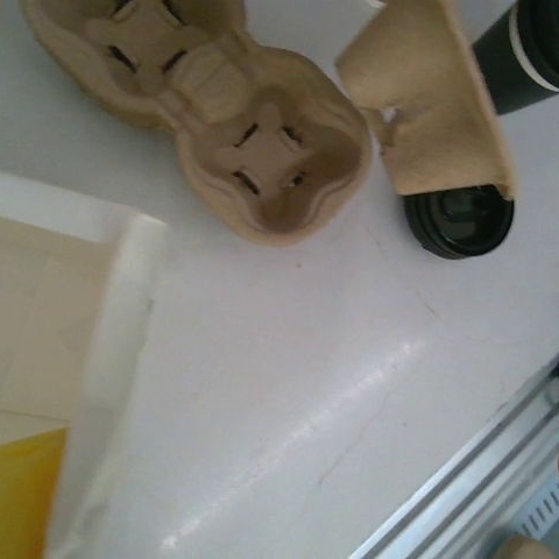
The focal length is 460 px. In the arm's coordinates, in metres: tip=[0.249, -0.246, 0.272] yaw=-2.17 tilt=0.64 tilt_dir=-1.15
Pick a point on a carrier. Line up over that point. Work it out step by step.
Carrier: pixel (434, 106)
Going straight down, the gripper lands at: (202, 356)
Offset right in the image ~ 0.061 m
Offset up in the image ~ 0.104 m
Image right, in the arm's axes = (cos(yaw), sin(yaw)) = (cos(-2.17), sin(-2.17)) = (-0.564, -0.826)
Image up, in the arm's axes = (-sin(yaw), cos(yaw)) = (0.826, -0.564)
Move = offset right * image right + offset up * image up = 0.061 * (-0.564, -0.826) + 0.104 * (0.826, -0.564) = (0.051, -0.109) m
Target = tip + move = (0.249, -0.246) + (0.051, -0.109) = (0.300, -0.355) m
Length of the move = sqrt(0.051**2 + (-0.109)**2) = 0.120 m
Lined up before moving (within 0.02 m)? 0.120 >= 0.02, so no
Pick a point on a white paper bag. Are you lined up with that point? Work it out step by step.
White paper bag: pixel (55, 325)
Going straight down, the gripper lands at: (202, 356)
Offset right in the image ~ -0.095 m
Offset up in the image ~ 0.024 m
Image right, in the arm's axes = (cos(yaw), sin(yaw)) = (cos(-2.17), sin(-2.17)) = (-0.564, -0.826)
Image up, in the arm's axes = (-sin(yaw), cos(yaw)) = (0.826, -0.564)
Move = offset right * image right + offset up * image up = -0.095 * (-0.564, -0.826) + 0.024 * (0.826, -0.564) = (0.073, 0.065) m
Target = tip + move = (0.249, -0.246) + (0.073, 0.065) = (0.322, -0.181) m
Length of the move = sqrt(0.073**2 + 0.065**2) = 0.098 m
Lined up (within 0.02 m)? 0.098 >= 0.02, so no
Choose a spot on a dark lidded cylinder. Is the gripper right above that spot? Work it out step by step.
Dark lidded cylinder: pixel (549, 47)
Going straight down, the gripper lands at: (202, 356)
Offset right in the image ~ 0.216 m
Offset up in the image ~ 0.210 m
Image right, in the arm's axes = (cos(yaw), sin(yaw)) = (cos(-2.17), sin(-2.17)) = (-0.564, -0.826)
Image up, in the arm's axes = (-sin(yaw), cos(yaw)) = (0.826, -0.564)
Move = offset right * image right + offset up * image up = 0.216 * (-0.564, -0.826) + 0.210 * (0.826, -0.564) = (0.052, -0.297) m
Target = tip + move = (0.249, -0.246) + (0.052, -0.297) = (0.301, -0.543) m
Length of the move = sqrt(0.052**2 + (-0.297)**2) = 0.302 m
Lined up (within 0.02 m)? 0.302 >= 0.02, so no
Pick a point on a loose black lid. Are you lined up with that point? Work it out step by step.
Loose black lid: pixel (458, 218)
Going straight down, the gripper lands at: (202, 356)
Offset right in the image ~ 0.202 m
Offset up in the image ~ 0.108 m
Image right, in the arm's axes = (cos(yaw), sin(yaw)) = (cos(-2.17), sin(-2.17)) = (-0.564, -0.826)
Image up, in the arm's axes = (-sin(yaw), cos(yaw)) = (0.826, -0.564)
Move = offset right * image right + offset up * image up = 0.202 * (-0.564, -0.826) + 0.108 * (0.826, -0.564) = (-0.025, -0.228) m
Target = tip + move = (0.249, -0.246) + (-0.025, -0.228) = (0.224, -0.474) m
Length of the move = sqrt((-0.025)**2 + (-0.228)**2) = 0.229 m
Lined up (within 0.02 m)? 0.229 >= 0.02, so no
